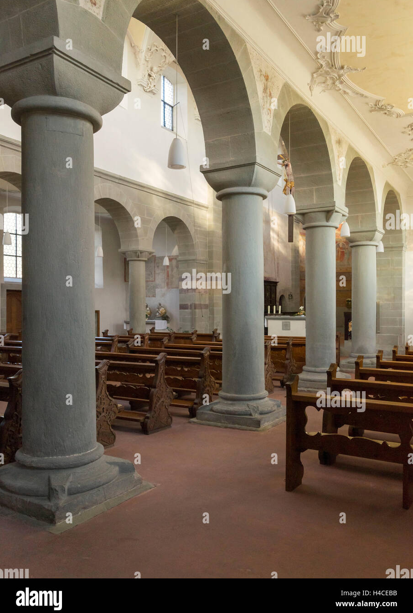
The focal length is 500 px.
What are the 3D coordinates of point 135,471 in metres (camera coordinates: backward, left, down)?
(-4.02, 0.58, 1.34)

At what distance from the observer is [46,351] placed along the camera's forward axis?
3.50 metres

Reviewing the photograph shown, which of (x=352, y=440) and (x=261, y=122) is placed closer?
(x=352, y=440)

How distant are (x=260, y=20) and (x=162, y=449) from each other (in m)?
5.51

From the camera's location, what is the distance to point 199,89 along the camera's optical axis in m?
6.30

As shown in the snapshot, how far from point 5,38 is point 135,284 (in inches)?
409

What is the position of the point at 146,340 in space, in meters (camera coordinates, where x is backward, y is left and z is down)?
(-10.60, 1.29, 0.73)

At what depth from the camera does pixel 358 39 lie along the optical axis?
6988 millimetres

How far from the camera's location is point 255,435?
226 inches

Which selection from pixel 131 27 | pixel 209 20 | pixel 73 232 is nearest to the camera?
pixel 73 232

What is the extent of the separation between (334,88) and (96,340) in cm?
655

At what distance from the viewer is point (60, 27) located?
340cm

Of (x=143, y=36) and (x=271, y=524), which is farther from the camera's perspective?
(x=143, y=36)

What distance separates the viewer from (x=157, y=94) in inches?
587

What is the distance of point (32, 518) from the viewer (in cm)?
338

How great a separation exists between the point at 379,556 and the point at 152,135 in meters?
13.7

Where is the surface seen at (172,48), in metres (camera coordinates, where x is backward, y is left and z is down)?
(-5.90, 0.40, -3.09)

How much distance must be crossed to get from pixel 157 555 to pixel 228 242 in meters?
4.13

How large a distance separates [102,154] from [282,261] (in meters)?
11.4

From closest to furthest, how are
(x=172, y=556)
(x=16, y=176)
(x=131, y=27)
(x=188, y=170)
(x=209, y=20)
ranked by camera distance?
1. (x=172, y=556)
2. (x=209, y=20)
3. (x=16, y=176)
4. (x=131, y=27)
5. (x=188, y=170)

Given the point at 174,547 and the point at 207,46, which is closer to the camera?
the point at 174,547

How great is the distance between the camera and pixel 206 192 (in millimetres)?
17252

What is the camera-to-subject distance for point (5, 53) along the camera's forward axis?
3.59m
